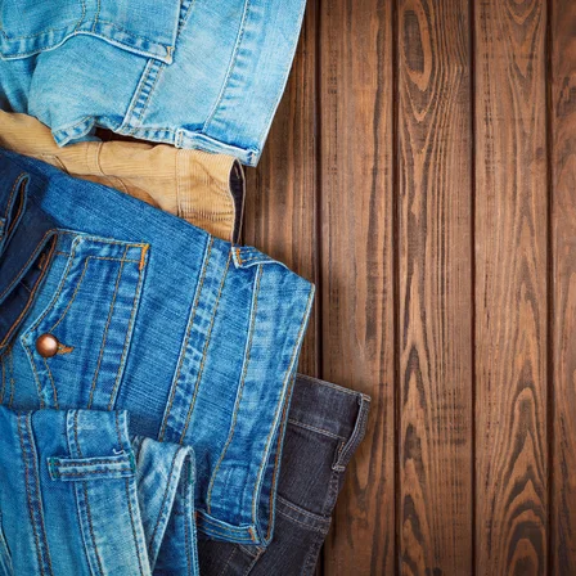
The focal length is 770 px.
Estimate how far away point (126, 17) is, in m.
0.512
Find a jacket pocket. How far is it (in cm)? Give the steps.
Position in the image: (88, 324)
Edge pixels: (61, 406), (113, 241)
Size in pixels = √((113 − 61)² + (406 − 241)²) = 173 px
Actual size ≈ 11.5 cm
Depth = focal length × actual size / size in pixels = 770 × 11.5 / 173 = 51.2 cm
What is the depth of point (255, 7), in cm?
52.5
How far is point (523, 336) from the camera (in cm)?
57.7
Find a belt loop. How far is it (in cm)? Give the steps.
Position in the image: (354, 436)
Edge pixels: (338, 471), (368, 400)
Size in pixels = √((368 − 338)² + (471 − 400)²) = 77 px
Actual size ≈ 5.5 cm
Depth = focal length × actual size / size in pixels = 770 × 5.5 / 77 = 55.0 cm
